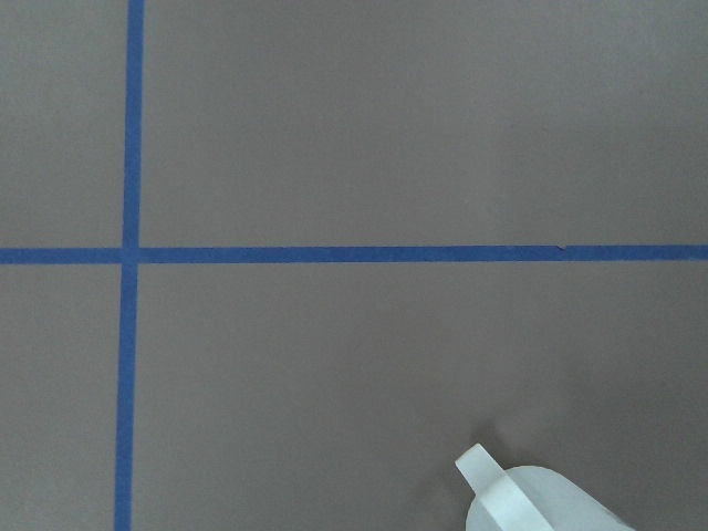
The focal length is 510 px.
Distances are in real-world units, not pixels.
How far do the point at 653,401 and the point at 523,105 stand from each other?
0.665ft

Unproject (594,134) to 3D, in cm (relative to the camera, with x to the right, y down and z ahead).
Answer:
(15.3, -8.6, 32.8)

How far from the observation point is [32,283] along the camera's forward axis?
312 millimetres

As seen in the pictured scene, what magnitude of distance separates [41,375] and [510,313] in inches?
11.36

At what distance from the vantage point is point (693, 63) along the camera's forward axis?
33.2cm

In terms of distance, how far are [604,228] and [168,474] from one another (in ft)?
1.01

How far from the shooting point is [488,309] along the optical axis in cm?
32.0

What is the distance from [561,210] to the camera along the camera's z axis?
32.5 centimetres

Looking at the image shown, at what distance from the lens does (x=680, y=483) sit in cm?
31.8

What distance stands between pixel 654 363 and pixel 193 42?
1.157ft

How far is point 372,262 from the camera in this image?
32.0cm

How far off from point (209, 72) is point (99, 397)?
0.21 meters

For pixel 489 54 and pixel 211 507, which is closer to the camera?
pixel 211 507

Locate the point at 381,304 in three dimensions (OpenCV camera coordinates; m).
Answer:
(0.016, 0.022, 0.318)

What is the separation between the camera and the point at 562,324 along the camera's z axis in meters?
0.32

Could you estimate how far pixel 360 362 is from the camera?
316 millimetres

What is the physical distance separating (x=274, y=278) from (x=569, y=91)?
222 mm

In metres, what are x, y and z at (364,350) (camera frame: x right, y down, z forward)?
(0.006, 0.050, 0.317)

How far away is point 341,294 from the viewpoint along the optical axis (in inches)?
12.52
